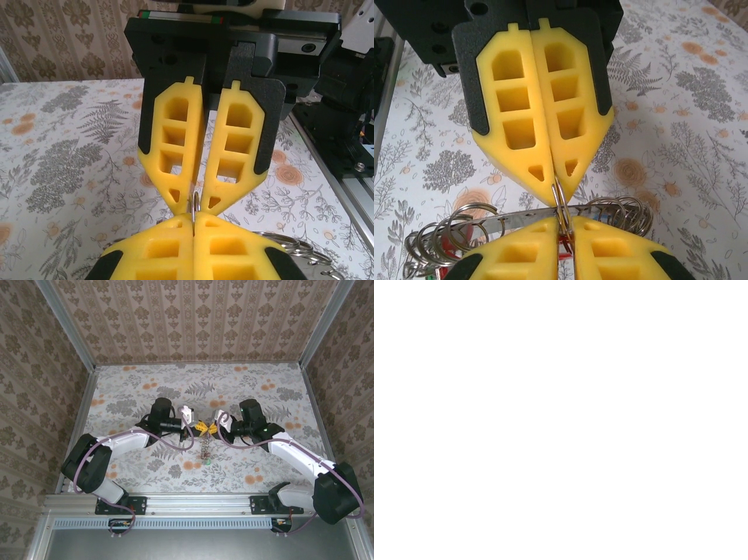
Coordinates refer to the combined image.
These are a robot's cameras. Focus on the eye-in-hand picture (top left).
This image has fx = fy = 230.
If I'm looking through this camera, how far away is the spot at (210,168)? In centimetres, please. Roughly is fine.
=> 10 cm
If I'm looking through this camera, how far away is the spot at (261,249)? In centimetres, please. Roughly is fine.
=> 6 cm
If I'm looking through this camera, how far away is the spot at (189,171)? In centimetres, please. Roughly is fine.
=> 10 cm
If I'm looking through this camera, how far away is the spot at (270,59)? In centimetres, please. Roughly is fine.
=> 10 cm
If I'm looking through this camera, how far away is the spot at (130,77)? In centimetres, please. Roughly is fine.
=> 67 cm
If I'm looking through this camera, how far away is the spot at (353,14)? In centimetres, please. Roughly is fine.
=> 56 cm
